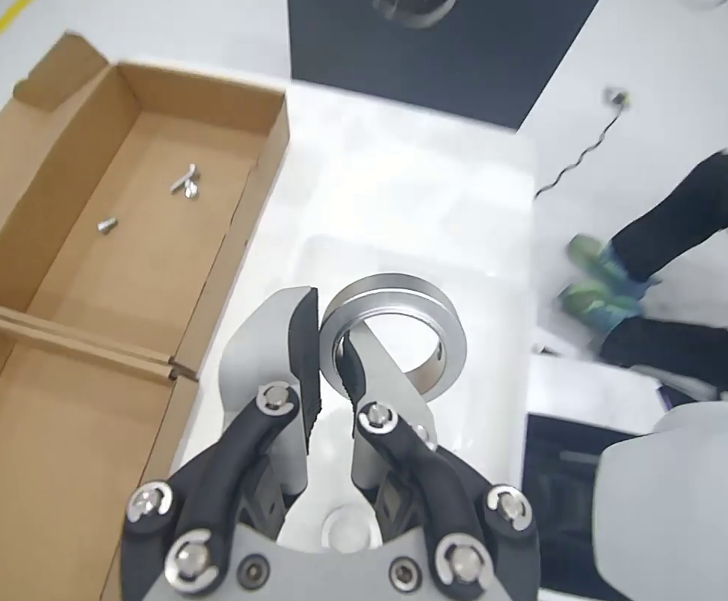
Prompt: Please identify which of the point at <19, 273> and the point at <600, 108> is nearest the camera.
Response: The point at <19, 273>.

Prompt: Of the point at <136, 536> and the point at <612, 232>, is the latter farther from the camera?
Response: Yep.

Prompt: Distance from camera: which is greater, the point at <84, 267> or the point at <452, 558>?
Response: The point at <84, 267>.

Prompt: Please report the distance between the lens and the point at <382, 253>.
Response: About 41.9cm.

